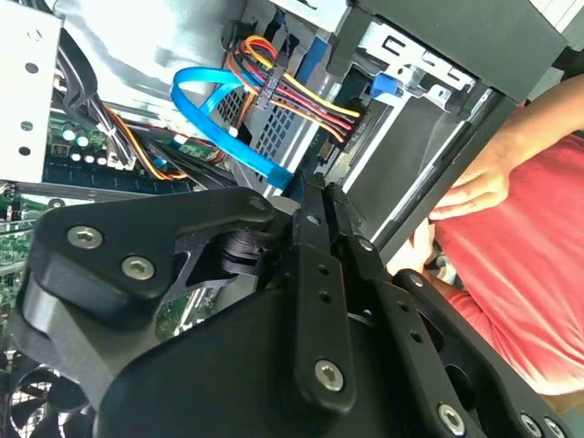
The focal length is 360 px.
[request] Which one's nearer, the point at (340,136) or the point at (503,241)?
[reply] the point at (340,136)
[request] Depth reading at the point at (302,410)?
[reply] 0.058m
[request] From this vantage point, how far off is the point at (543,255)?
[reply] 0.621m
